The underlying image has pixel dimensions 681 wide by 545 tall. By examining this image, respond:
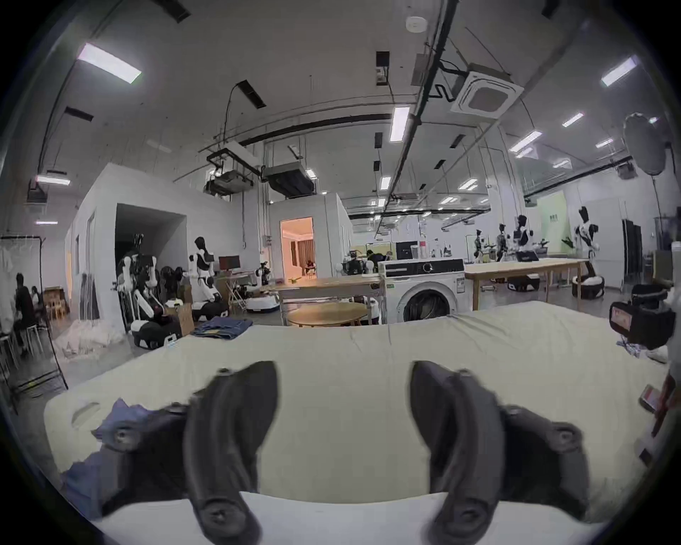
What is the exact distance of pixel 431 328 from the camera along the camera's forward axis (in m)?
0.789

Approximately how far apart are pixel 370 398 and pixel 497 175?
24.459 ft

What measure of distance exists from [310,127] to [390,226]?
5488mm

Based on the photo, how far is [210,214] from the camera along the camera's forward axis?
4.649 m

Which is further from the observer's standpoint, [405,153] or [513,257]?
[405,153]

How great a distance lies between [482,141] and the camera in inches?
189.50

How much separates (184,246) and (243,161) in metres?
2.487

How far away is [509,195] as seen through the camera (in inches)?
183.23

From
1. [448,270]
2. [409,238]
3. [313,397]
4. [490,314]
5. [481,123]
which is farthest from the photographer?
[409,238]

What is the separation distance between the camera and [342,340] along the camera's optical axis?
2.597 ft

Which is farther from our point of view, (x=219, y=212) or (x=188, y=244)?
(x=219, y=212)

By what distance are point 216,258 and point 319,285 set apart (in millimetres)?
4673

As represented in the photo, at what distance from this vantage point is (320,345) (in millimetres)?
749

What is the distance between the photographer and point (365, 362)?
57.8cm

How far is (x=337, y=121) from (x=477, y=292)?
3.890m

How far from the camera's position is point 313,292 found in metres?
1.506

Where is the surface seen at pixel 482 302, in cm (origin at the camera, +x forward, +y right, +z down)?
(300.0, 250.7, 52.7)

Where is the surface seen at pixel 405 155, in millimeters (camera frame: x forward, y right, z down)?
(4862, 1811, -3277)

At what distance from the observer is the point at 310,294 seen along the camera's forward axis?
5.014ft

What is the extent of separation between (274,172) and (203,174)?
2595 mm

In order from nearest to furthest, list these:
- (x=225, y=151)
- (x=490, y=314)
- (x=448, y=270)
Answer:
(x=490, y=314)
(x=448, y=270)
(x=225, y=151)

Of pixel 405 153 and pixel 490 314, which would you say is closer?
pixel 490 314

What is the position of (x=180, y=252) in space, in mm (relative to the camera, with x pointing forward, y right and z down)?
(3843, -3830, -495)
